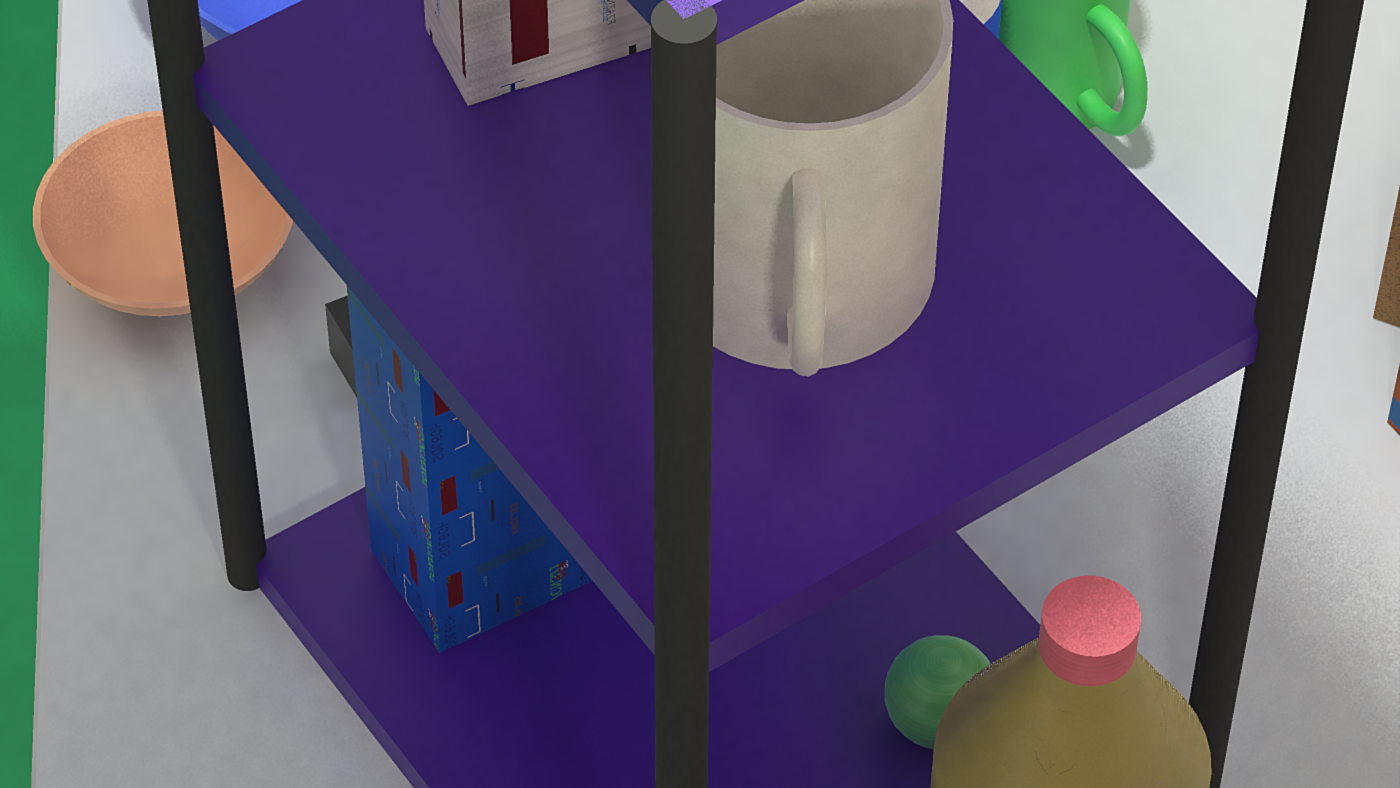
Estimate depth: the bowl near (133, 219). (in meters) Leave out the unit.
Answer:
1.80
What's the depth of the mug near (828, 190) in this frame, in meters? Leave out the unit.
Answer:
1.30
Compute the depth of pixel (713, 677) in camera coordinates. (in meters) Leave out the unit.
Answer:
1.64
